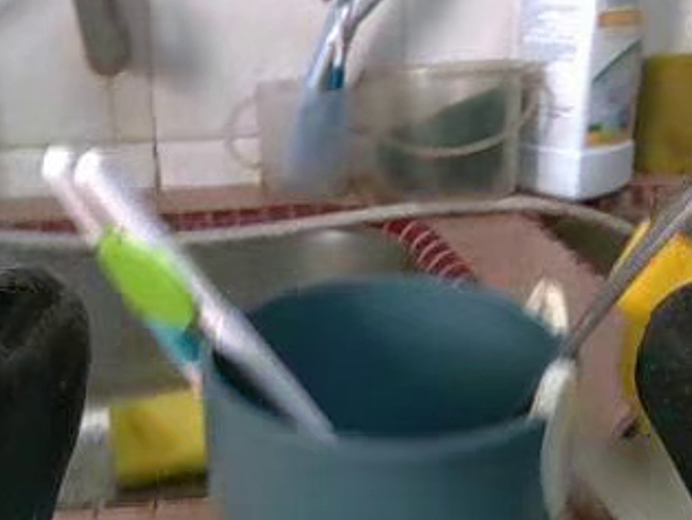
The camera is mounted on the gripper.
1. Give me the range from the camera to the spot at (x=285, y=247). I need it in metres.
~0.597m
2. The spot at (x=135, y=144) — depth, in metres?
~0.655m
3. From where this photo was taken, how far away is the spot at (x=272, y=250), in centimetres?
~59.6cm
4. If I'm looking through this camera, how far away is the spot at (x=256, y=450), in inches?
~6.9in
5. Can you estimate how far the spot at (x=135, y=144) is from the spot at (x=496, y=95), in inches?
~10.4in
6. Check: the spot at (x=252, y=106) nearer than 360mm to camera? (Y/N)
N
